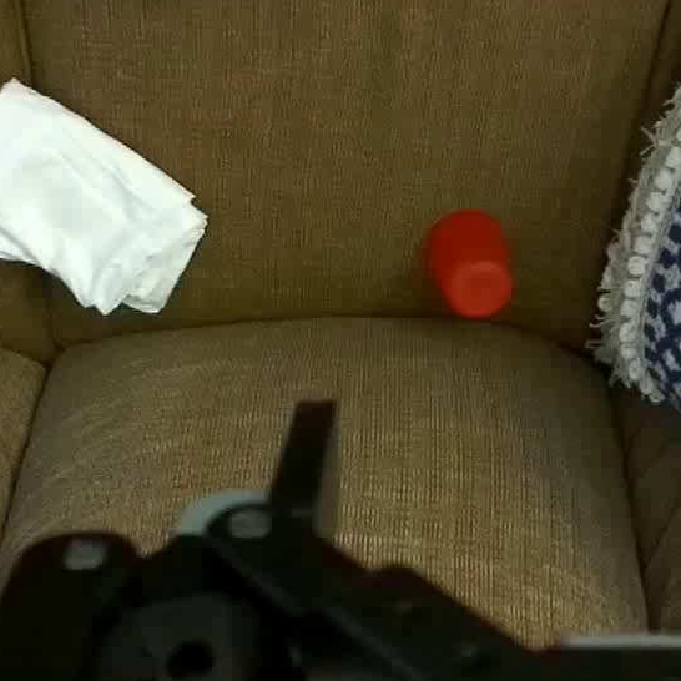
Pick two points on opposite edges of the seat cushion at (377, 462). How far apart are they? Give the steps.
Real size ≈ 53.2 cm
Edge pixels: (39, 410), (627, 502)
Apparent size = √((627 − 39)² + (502 − 410)²) = 595 px
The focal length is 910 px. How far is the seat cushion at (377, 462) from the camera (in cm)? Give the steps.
Distance from the camera = focal length × real size ÷ apparent size = 910 × 53.2 ÷ 595 = 81.4 cm
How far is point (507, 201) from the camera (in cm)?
82.3
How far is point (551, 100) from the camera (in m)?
0.78
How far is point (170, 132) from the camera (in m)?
0.77
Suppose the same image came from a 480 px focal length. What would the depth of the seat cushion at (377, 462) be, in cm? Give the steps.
Distance from the camera = focal length × real size ÷ apparent size = 480 × 53.2 ÷ 595 = 42.9 cm
